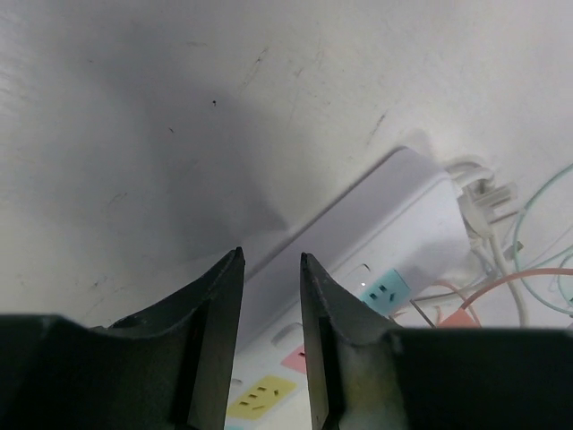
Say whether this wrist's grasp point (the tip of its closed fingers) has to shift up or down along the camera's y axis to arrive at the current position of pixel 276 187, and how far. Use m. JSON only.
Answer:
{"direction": "up", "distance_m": 0.030}

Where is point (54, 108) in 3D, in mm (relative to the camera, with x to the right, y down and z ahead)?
(-65, -30, 97)

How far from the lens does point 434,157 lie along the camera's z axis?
0.604ft

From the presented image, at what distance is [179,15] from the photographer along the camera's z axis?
98 mm

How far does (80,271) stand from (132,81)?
7.4cm

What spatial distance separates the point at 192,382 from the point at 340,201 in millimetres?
115

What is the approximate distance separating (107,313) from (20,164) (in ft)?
0.241

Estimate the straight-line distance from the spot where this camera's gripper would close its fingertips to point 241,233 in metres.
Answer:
0.018

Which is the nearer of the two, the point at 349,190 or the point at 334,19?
the point at 334,19

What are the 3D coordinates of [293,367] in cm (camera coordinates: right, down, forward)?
(0.4, 7.9, 18.3)

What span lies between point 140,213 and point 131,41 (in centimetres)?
5.8

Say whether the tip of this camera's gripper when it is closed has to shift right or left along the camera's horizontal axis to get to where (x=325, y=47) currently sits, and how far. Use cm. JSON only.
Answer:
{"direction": "right", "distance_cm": 2.0}

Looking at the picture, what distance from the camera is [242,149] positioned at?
13.1 cm

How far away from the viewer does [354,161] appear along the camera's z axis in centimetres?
16.0

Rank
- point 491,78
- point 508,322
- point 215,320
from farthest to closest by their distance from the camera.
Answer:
1. point 508,322
2. point 491,78
3. point 215,320

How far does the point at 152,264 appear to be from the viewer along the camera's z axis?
14.4 cm

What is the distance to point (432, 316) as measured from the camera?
0.312 m

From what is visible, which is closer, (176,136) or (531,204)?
(176,136)

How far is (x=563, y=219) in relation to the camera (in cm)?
32.1

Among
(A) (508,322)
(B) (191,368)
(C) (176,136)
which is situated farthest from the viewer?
(A) (508,322)

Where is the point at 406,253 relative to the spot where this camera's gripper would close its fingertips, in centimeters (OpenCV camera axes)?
(6.4, -0.1, 1.6)

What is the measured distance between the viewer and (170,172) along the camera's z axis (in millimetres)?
124

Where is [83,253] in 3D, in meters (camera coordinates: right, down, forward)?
(-0.073, 0.013, 0.127)

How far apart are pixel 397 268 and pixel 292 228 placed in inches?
2.14

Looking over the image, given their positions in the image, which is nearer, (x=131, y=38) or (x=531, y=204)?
(x=131, y=38)

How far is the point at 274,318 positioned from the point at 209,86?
97 mm

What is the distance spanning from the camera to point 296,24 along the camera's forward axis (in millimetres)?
113
